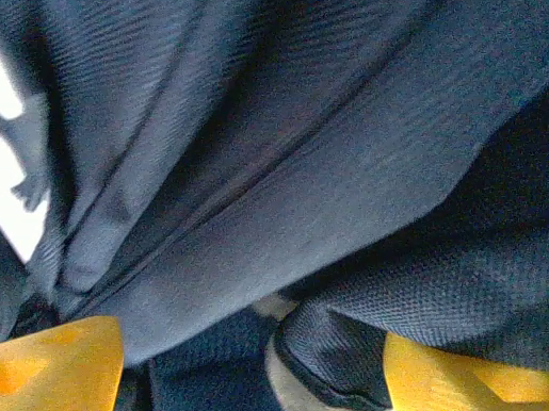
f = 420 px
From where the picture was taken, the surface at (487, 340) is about 7.0 cm away.
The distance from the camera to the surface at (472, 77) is 6.1 cm.
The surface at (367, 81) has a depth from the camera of 6.6 cm.
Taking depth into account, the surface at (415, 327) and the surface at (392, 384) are 2.6 cm apart.
